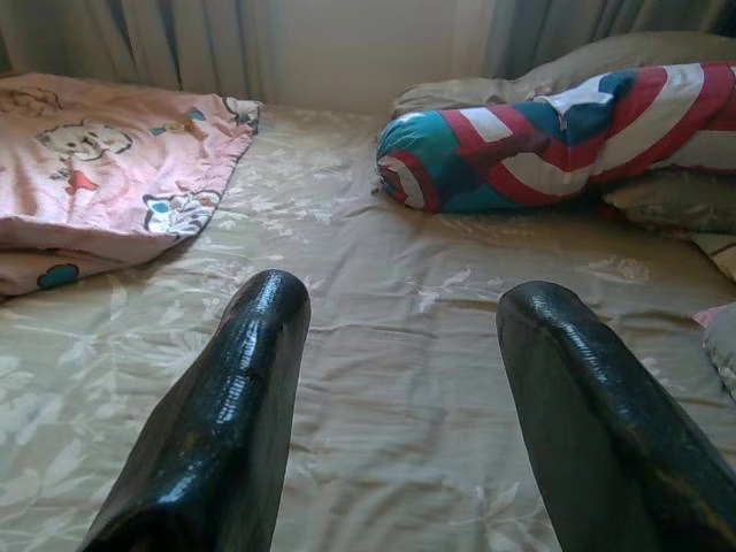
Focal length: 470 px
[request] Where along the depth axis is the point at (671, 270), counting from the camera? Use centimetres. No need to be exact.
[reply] Roughly 85 cm.
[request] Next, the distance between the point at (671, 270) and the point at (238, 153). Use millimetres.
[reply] Roughly 912 mm.
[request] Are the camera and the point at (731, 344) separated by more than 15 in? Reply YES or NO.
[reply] YES.
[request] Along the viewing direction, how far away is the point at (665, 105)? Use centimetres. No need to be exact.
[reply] Roughly 80 cm.
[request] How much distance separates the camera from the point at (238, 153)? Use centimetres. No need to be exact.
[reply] Roughly 103 cm.
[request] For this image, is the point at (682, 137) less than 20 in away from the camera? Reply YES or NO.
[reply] NO.
